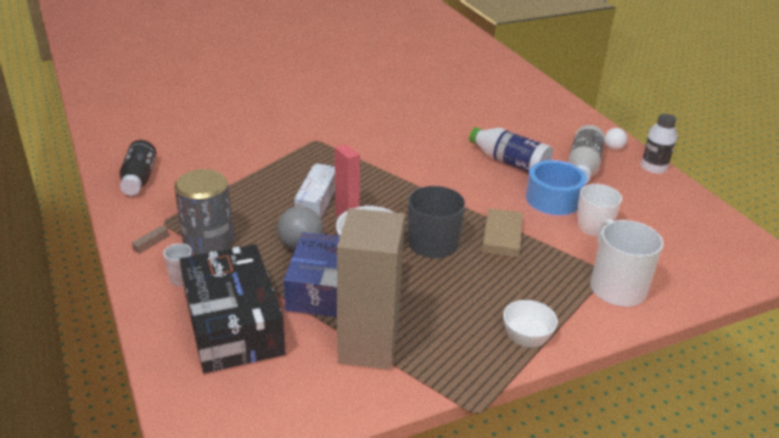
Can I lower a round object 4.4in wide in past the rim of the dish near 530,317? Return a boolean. False
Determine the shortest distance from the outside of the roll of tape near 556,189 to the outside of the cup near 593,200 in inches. 0.6
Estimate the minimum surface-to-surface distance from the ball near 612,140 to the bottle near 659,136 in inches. 1.6
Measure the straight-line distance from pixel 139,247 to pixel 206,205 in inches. 5.4
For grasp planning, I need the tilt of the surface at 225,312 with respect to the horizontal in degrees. 0
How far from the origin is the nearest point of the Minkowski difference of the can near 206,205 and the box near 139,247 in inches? 1.1
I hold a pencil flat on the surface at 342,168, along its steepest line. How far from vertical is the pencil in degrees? 0
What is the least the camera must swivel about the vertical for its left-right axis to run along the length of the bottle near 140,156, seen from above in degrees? 85
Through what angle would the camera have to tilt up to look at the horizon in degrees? 35
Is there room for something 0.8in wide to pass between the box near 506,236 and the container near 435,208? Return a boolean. True
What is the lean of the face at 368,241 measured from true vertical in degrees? 90
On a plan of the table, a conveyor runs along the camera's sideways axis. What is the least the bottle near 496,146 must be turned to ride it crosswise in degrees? 54
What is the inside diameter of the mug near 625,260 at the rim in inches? 3.0
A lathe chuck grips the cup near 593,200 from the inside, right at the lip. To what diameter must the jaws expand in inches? 2.4
